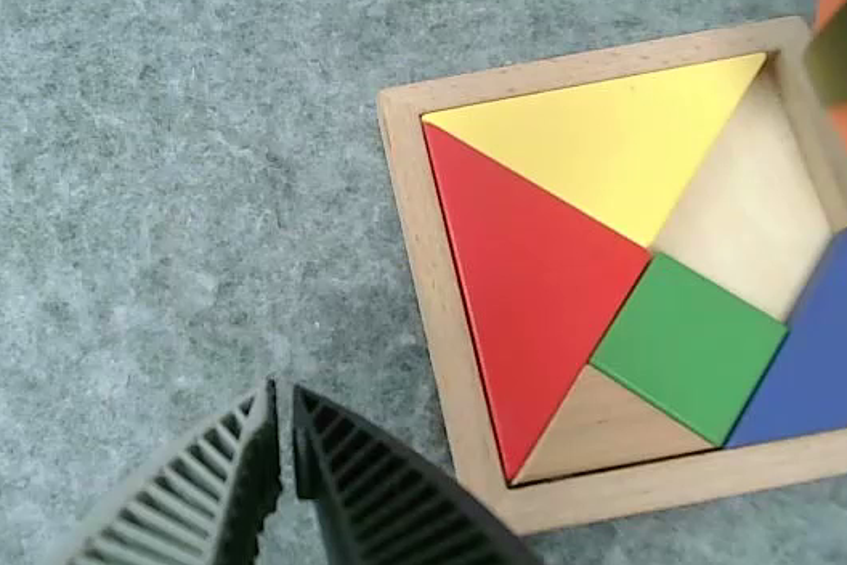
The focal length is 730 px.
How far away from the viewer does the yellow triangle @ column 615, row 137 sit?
Estimated at 18 centimeters.
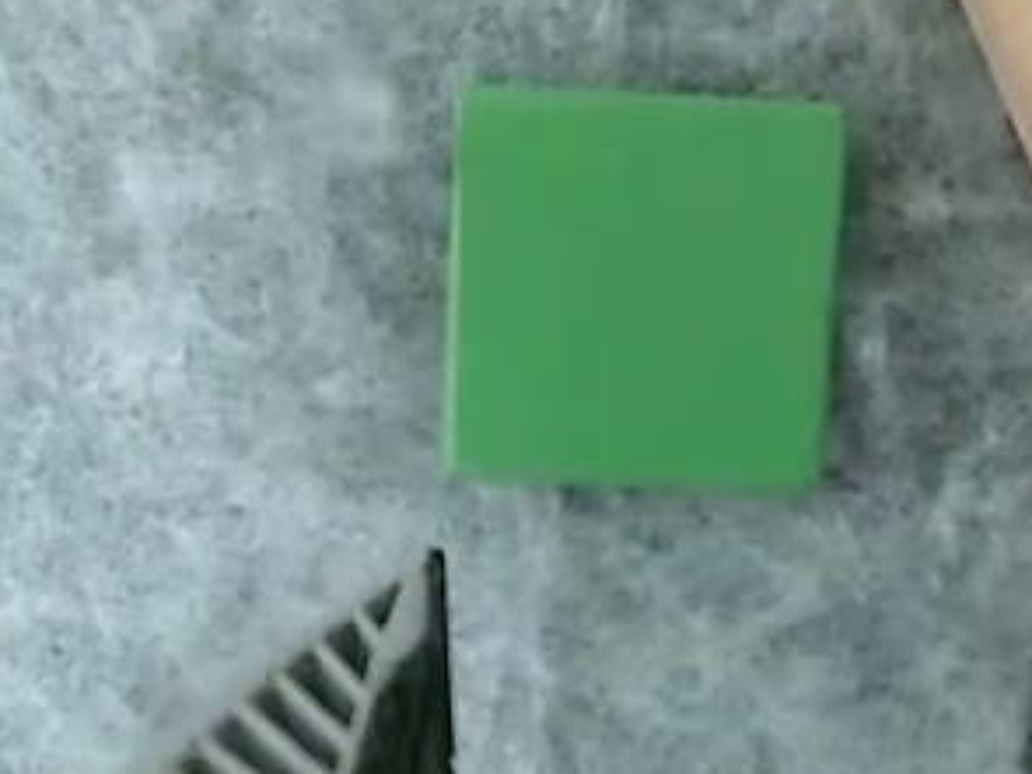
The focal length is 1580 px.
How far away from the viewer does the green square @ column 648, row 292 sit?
Estimated at 13 centimeters.
